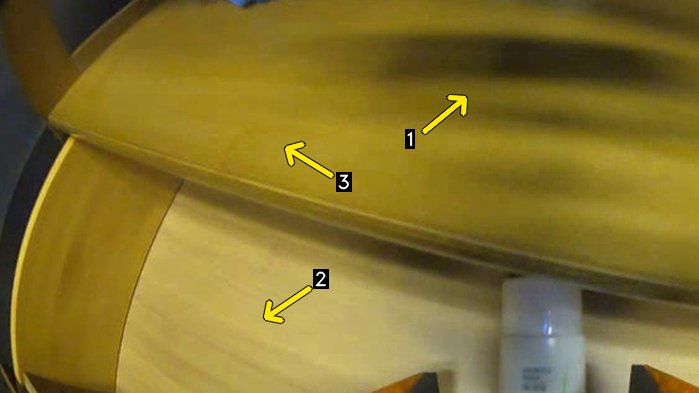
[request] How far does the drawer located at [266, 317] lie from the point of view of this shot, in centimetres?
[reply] 18.6 centimeters
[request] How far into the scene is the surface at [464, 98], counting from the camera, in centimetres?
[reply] 10.9 centimeters
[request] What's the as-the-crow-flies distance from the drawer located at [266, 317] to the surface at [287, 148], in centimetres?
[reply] 10.5 centimeters
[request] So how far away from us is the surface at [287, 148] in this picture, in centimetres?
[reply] 11.9 centimeters
